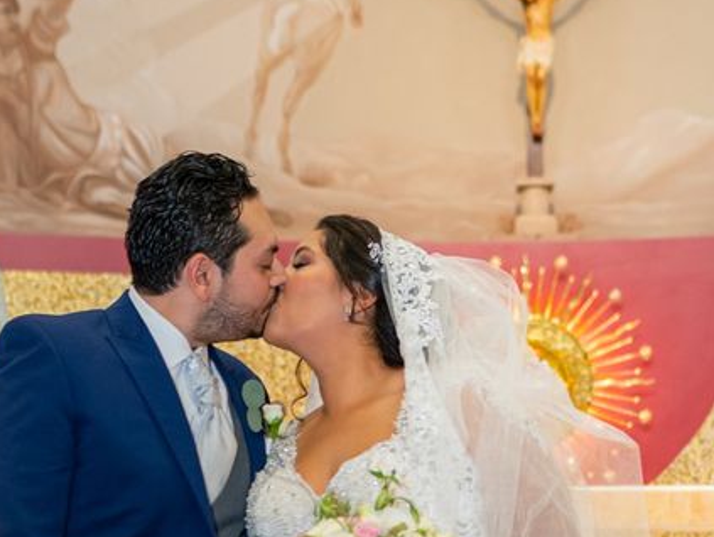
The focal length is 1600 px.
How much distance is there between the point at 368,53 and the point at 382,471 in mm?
8427

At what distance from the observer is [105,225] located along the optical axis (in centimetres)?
1082

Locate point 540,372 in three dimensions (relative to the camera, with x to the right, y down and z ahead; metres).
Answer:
(0.44, 0.25, 3.80)

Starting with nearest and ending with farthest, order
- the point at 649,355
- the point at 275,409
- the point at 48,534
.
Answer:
the point at 48,534 < the point at 275,409 < the point at 649,355

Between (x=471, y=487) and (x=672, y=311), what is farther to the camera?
(x=672, y=311)

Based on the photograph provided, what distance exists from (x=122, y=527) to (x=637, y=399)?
7.45 meters

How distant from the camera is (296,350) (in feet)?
11.9

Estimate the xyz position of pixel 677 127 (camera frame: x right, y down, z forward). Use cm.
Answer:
(226, -99, 1132)

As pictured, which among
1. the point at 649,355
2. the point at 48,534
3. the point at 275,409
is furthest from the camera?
the point at 649,355

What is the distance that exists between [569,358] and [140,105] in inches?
137

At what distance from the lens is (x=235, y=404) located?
356 centimetres

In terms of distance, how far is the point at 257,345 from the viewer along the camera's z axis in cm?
997

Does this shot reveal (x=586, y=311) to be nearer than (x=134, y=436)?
No

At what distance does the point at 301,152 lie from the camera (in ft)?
37.2

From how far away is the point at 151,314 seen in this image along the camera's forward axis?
3301 millimetres

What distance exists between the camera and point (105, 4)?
1115 cm

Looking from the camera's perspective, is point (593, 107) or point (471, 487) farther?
point (593, 107)

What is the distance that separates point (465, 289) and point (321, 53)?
7.75 m

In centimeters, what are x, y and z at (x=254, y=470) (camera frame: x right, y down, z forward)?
(-23, 45, 355)

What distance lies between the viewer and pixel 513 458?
11.5ft

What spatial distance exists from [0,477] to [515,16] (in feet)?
29.4

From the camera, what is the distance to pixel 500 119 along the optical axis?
37.5ft

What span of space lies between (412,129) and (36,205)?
2.72 meters
